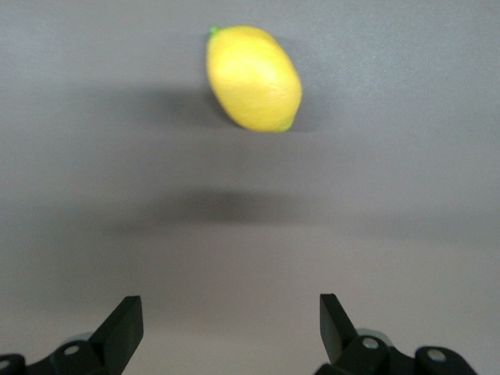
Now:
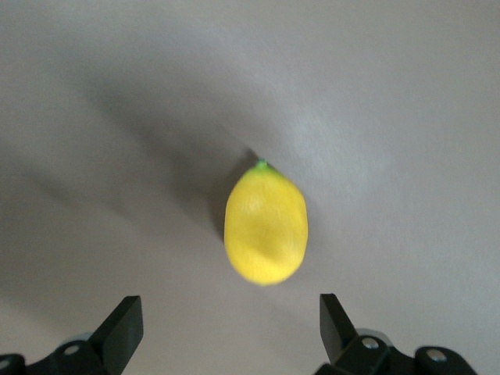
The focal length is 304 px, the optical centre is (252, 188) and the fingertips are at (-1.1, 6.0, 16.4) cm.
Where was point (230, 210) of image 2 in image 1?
[212, 81]
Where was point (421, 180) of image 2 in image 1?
out of view
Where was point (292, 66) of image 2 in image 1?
out of view
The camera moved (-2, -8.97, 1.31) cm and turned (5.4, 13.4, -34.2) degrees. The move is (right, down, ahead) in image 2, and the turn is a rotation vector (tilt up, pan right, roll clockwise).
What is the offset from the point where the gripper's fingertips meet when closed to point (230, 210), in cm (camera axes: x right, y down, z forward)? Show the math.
In image 1: (212, 81)
Lens distortion: small
With the camera's turn undone = (212, 81) rotated by (-5.4, -13.4, 34.2) degrees = (204, 83)
Disparity in y = 83 − 210 = -127 px
Pixels from centre = 83 − 188 = -105 px
Depth = (focal length × move down − pixels from centre × move ahead) / disparity = (304 × (-8.97) − (-105) × 1.31) / (-127) = (-2726.88 − (-137.55)) / (-127) = -2589.33 / (-127) = 20.4 cm
Right of the camera = (x − centre x) × depth / focal length = (230 − 252) × 20.4 / 304 = -1.5 cm
Down from the camera = (y − centre y) × depth / focal length = (210 − 188) × 20.4 / 304 = 1.5 cm
From the fingertips = (right, down, depth) − fingertips = (-1.5, 1.5, 20.4) − (-1.1, 6.0, 16.4) = (-0.4, -4.5, 4.0) cm
Between the fingers? no
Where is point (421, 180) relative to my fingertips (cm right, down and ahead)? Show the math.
In image 1: out of view, so can't triangulate
Depth by eye ≈ 24.2 cm
Right of the camera ≈ 13.7 cm
Down from the camera ≈ -0.7 cm
From the fingertips = (right, down, depth) − fingertips = (13.7, -0.7, 24.2) − (-1.1, 6.0, 16.4) = (14.8, -6.7, 7.8) cm
Between the fingers? no
